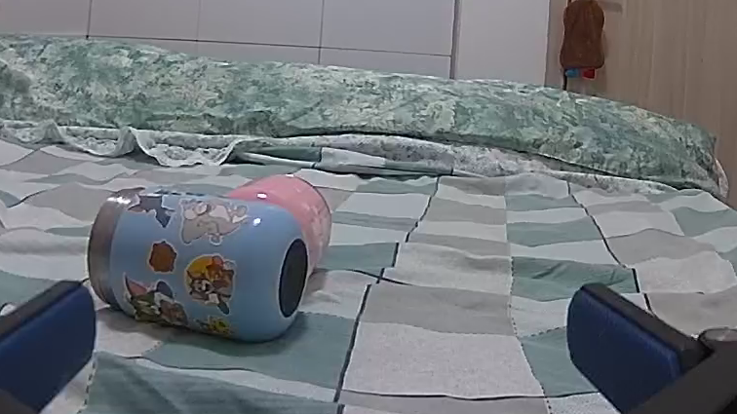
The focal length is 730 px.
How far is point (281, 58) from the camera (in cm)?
236.0
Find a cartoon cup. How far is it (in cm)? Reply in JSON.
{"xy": [211, 264], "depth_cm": 37.7}
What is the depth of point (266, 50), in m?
2.37
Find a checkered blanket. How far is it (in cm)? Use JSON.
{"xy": [421, 365], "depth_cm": 36.5}
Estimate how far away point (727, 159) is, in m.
2.14
